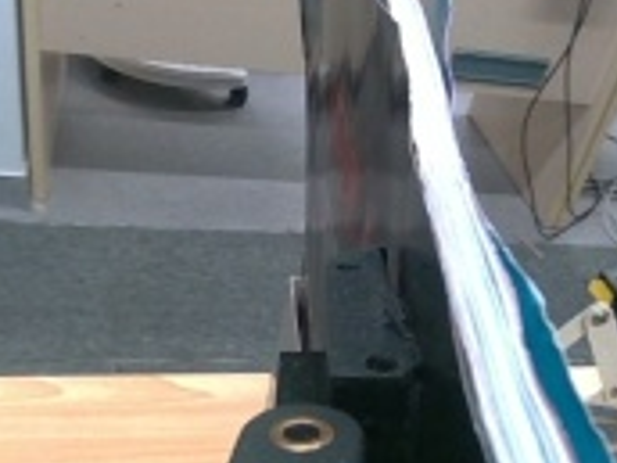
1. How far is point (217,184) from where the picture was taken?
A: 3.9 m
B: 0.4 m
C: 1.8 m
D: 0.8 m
C
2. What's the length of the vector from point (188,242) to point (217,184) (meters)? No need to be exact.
0.2 m.
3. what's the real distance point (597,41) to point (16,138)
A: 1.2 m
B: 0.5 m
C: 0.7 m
A
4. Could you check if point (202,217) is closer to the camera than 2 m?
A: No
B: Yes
B
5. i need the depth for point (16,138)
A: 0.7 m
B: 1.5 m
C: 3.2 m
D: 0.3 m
B
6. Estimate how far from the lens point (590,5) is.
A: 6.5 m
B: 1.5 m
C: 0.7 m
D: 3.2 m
B
